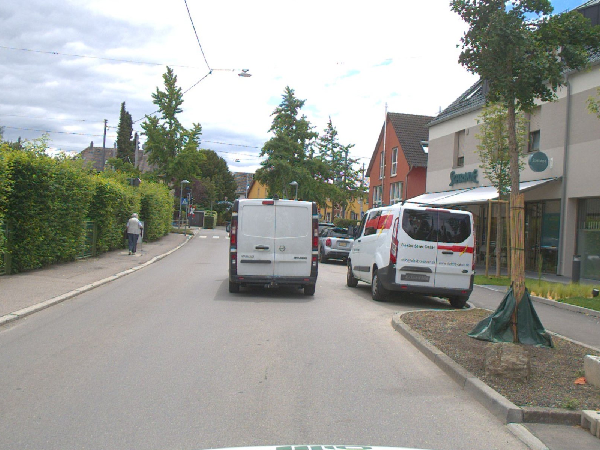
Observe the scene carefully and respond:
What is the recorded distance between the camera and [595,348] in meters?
8.14

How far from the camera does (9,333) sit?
7.97m

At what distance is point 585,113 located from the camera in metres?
20.8

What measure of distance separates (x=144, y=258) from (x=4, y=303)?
1201cm

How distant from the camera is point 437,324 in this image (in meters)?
8.70

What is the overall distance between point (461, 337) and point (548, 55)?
355 cm

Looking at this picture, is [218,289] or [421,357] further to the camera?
[218,289]

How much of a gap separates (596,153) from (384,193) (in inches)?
1103

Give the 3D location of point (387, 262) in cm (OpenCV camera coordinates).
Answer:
(178, 73, 1236)

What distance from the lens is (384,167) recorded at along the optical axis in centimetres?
4755

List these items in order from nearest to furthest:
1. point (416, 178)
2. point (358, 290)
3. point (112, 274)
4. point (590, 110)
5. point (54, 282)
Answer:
1. point (54, 282)
2. point (358, 290)
3. point (112, 274)
4. point (590, 110)
5. point (416, 178)

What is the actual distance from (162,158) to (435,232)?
43.4 m

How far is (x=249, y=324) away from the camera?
8.73 m

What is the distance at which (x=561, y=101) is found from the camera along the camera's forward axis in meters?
8.65

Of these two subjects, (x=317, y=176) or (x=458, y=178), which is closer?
(x=458, y=178)

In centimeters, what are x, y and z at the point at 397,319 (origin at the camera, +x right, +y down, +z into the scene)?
(145, 134, 907)

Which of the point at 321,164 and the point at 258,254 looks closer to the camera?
the point at 258,254

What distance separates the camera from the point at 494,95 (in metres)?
8.48

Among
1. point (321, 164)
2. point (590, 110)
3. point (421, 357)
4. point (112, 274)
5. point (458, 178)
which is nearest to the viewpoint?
point (421, 357)

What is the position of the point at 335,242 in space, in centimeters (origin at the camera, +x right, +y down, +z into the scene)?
(141, 69, 2438)

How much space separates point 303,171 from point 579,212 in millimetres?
26180

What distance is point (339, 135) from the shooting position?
64.1 m

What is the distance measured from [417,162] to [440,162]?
35.7 feet
